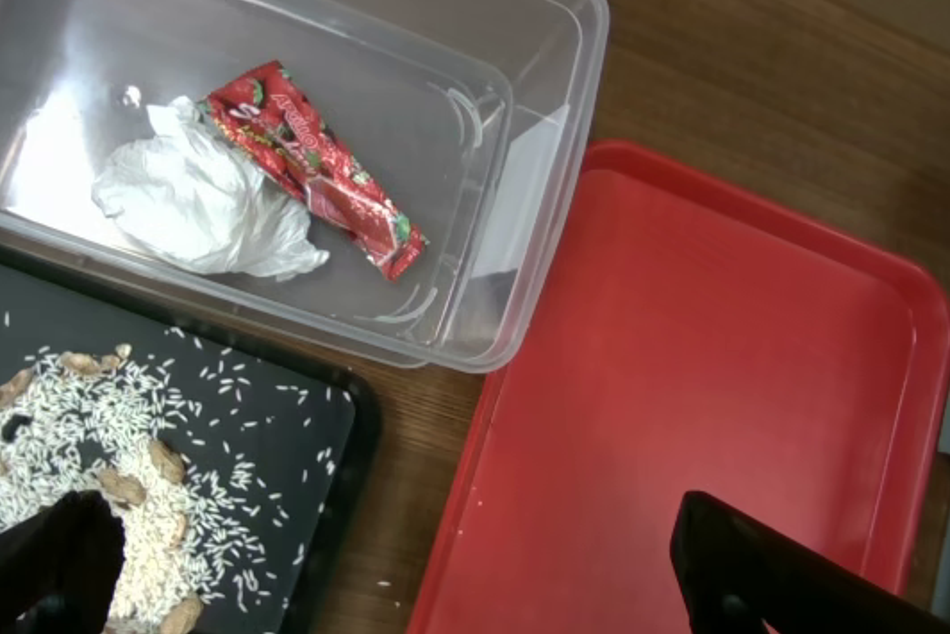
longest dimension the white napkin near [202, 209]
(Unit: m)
0.100

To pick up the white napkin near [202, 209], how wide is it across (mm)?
66

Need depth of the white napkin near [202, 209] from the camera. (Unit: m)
0.278

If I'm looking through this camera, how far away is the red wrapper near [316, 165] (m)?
0.318

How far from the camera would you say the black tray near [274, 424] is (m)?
0.317

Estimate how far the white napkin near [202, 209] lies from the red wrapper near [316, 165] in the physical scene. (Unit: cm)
7.1

